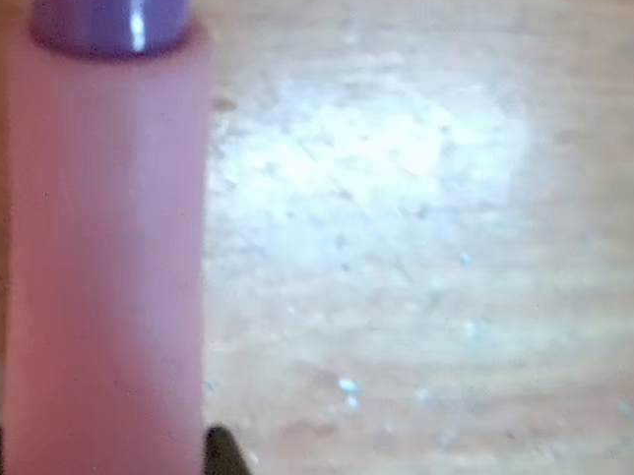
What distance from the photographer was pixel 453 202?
110 mm

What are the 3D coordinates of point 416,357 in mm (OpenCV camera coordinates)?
(14, 17, 127)

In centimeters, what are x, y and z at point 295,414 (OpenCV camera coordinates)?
(-0.5, 2.8, 12.8)

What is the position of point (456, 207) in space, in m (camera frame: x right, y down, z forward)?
(0.019, -0.005, 0.111)

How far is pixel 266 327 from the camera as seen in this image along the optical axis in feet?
0.374

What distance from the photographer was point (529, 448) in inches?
5.87

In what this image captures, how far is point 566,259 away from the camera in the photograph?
123mm

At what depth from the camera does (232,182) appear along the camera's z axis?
0.096m

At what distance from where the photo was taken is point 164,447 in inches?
2.85

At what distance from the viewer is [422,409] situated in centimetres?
13.5

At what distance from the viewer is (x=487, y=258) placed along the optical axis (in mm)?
119

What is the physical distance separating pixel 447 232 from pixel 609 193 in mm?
24

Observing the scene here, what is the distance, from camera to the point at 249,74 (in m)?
0.087
